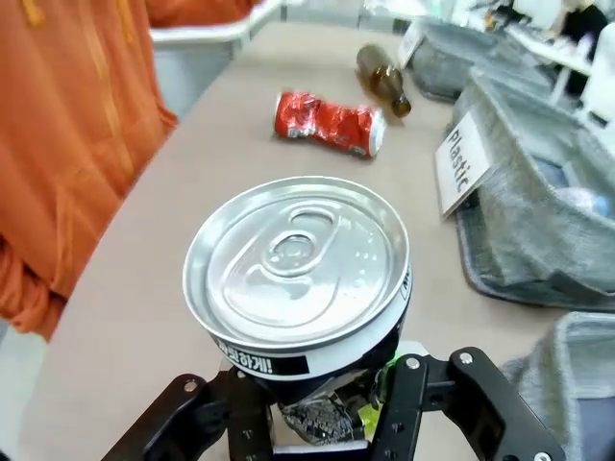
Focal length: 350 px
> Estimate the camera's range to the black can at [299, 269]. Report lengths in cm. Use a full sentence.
The distance from the camera to the black can at [299, 269] is 9.8 cm.
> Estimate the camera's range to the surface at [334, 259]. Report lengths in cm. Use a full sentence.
The distance from the camera to the surface at [334, 259] is 9.9 cm.
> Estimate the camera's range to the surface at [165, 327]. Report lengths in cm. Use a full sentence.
The distance from the camera to the surface at [165, 327] is 24.5 cm.
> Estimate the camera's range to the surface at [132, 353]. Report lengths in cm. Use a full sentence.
The distance from the camera to the surface at [132, 353] is 22.8 cm.
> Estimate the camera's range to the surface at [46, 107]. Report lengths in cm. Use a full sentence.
The distance from the camera to the surface at [46, 107] is 25.1 cm.
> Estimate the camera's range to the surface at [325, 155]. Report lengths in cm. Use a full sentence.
The distance from the camera to the surface at [325, 155] is 38.9 cm.
